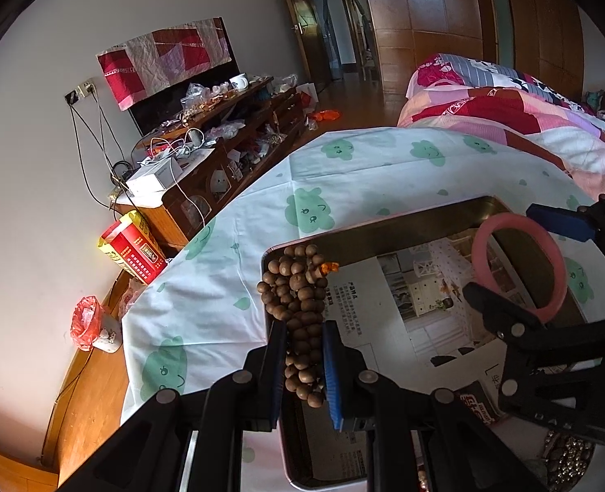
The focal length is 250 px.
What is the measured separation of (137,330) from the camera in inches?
7.49

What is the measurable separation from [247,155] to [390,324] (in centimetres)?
143.1

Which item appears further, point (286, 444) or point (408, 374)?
point (408, 374)

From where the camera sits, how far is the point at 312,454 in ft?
0.369

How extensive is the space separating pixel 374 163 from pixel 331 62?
4.151m

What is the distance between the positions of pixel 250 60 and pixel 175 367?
2263mm

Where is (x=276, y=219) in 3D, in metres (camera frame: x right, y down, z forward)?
(-0.026, -0.027, 0.255)

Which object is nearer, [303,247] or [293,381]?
[293,381]

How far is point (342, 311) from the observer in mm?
178

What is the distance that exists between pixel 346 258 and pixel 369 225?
0.036 meters

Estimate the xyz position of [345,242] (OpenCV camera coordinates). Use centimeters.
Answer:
(3.2, -0.2, 18.3)

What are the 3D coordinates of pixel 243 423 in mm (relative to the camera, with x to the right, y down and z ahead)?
(-17, 50, 58)

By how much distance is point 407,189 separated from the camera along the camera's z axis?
25.3cm

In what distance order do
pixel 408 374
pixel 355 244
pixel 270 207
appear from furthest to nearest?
pixel 270 207 > pixel 355 244 > pixel 408 374

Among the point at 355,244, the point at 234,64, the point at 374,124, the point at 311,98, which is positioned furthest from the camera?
the point at 311,98

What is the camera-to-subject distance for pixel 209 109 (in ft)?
3.408

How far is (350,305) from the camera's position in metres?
0.180

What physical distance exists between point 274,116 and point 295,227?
151.4cm

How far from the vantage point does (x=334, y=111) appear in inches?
80.65

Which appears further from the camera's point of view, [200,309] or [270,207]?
[270,207]

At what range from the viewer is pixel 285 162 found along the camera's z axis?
1.079 feet

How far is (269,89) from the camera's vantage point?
4.766 ft

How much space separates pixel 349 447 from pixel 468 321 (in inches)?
4.68
